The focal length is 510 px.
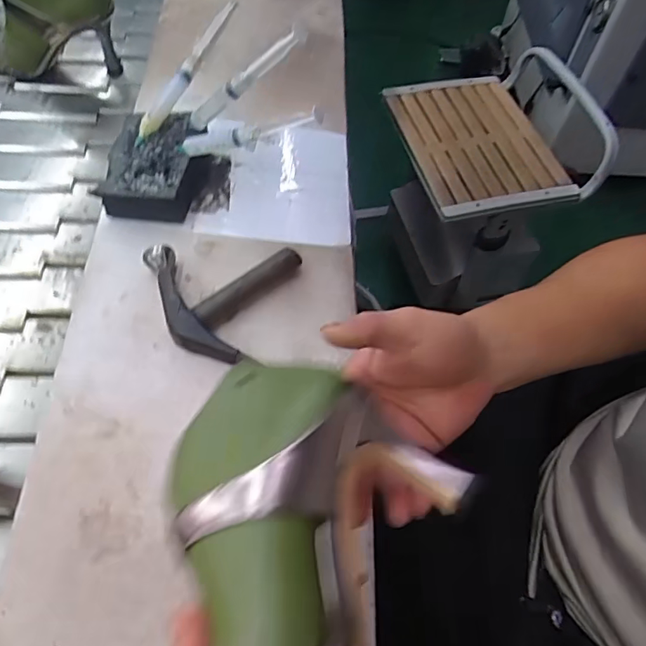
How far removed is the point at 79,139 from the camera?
2.230ft

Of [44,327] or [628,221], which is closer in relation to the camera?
[44,327]

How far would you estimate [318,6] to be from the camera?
73.4 centimetres

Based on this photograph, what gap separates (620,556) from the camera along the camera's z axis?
333 millimetres

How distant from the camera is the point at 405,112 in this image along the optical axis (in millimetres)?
1080

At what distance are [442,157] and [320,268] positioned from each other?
0.633 m

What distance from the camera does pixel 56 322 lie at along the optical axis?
0.504 meters

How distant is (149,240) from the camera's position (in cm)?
49.4

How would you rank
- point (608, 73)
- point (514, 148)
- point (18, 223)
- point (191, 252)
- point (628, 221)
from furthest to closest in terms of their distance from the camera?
point (628, 221), point (608, 73), point (514, 148), point (18, 223), point (191, 252)

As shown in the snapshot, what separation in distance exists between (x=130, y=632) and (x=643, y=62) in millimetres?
1546

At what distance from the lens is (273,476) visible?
0.238 m

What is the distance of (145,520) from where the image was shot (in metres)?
0.361

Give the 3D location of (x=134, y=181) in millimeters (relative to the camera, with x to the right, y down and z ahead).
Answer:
(-182, -137, 496)

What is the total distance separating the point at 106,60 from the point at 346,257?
50.4cm

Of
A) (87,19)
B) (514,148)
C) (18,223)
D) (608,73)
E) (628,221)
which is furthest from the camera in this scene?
(628,221)

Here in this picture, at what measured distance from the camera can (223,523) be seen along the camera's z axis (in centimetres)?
22.5

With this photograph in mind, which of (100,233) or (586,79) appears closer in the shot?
(100,233)

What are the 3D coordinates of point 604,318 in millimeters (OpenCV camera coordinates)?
(227, -3, 405)

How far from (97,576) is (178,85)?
0.450 meters

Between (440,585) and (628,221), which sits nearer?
(440,585)

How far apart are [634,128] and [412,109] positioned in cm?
75.2

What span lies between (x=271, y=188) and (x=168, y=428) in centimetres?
27.5

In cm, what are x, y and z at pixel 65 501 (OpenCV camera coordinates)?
(-18.5, 12.8, 36.6)
